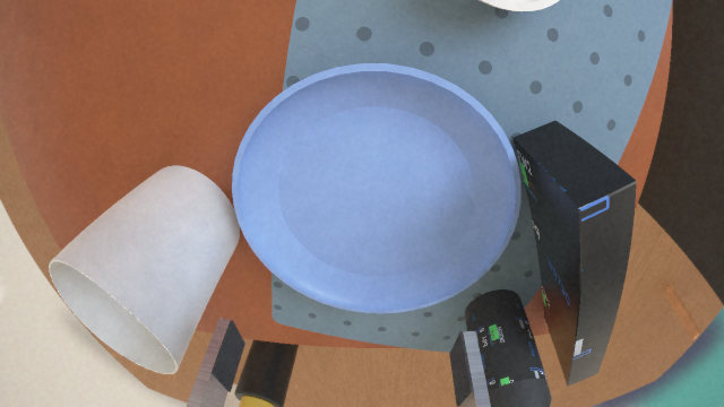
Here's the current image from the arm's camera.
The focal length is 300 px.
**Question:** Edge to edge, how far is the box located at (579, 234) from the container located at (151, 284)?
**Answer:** 0.205 metres.

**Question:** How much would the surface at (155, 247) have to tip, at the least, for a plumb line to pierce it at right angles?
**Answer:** 88°.

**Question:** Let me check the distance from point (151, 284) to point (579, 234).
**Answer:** 0.211 metres.

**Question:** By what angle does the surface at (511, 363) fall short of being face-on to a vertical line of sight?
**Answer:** 90°.

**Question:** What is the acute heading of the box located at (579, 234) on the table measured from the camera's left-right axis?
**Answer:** 62°.

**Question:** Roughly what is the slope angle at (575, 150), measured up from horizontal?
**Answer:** 90°.

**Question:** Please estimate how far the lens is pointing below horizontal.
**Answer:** 58°.

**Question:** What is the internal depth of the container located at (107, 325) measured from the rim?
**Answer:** 0.119 metres.

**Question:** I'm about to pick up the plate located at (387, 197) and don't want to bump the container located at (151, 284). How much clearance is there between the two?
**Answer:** 0.013 metres.

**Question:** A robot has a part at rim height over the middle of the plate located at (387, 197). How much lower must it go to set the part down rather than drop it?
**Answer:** 0.018 metres.

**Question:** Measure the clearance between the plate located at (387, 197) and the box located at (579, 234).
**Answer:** 0.006 metres.

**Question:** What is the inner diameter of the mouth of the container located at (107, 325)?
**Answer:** 0.104 metres.

